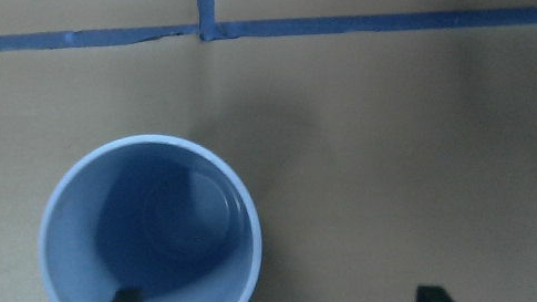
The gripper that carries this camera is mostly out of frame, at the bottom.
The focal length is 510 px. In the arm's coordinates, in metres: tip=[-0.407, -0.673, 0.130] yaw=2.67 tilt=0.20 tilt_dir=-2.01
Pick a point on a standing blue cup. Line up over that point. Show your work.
Standing blue cup: pixel (150, 246)
Spot straight below the gripper: (267, 239)
Gap right in the image ≈ -0.062 m
Gap up in the image ≈ -0.001 m
Image right, in the arm's axes = (cos(yaw), sin(yaw)) = (cos(2.67), sin(2.67)) = (-0.891, 0.454)
Image up, in the arm's axes = (-sin(yaw), cos(yaw)) = (-0.454, -0.891)
Move = gap right × image right + gap up × image up = -0.062 × (-0.891, 0.454) + (-0.001) × (-0.454, -0.891) = (0.056, -0.027) m
Goal = tip + move = (-0.407, -0.673) + (0.056, -0.027) = (-0.351, -0.700) m
Distance to move = √(0.056² + (-0.027)²) = 0.062 m
Lined up already (within 0.02 m)? 0.062 ≥ 0.02, so no
